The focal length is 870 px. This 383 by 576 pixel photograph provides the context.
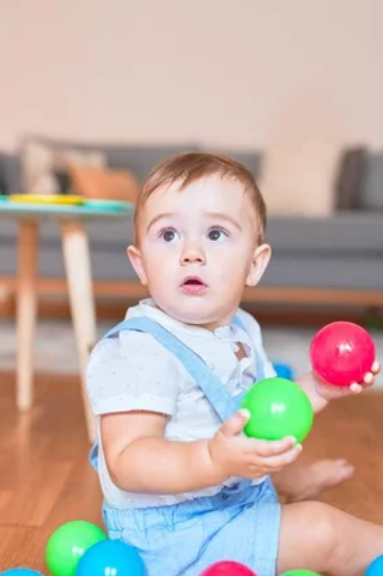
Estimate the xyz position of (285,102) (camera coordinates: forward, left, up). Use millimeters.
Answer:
(4624, -498, 989)

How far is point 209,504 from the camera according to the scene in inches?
38.6

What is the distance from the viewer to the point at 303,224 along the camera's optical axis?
11.5ft

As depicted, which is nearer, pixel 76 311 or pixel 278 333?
pixel 76 311

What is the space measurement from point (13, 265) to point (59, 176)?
499mm

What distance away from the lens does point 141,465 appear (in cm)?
86

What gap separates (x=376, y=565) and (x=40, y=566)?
1.29 ft

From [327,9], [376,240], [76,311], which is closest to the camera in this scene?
[76,311]

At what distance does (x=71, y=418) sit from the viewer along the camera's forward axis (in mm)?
1887

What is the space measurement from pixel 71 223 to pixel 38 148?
216 centimetres

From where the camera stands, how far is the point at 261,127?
4.64 meters

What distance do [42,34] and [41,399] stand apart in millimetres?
3083

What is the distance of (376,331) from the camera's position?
12.9 ft

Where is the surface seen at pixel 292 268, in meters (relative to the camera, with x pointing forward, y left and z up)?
(3.53, -0.41, 0.08)

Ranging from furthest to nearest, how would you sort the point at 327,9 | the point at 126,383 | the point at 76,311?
the point at 327,9
the point at 76,311
the point at 126,383

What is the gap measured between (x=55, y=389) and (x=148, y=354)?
132 cm

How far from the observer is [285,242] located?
3.50m

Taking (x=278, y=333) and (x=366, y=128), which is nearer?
(x=278, y=333)

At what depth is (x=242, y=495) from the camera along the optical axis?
3.36 ft

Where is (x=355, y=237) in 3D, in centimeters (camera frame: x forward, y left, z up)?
(350, -66, 20)

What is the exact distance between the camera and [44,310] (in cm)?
440

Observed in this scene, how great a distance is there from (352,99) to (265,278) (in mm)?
1553
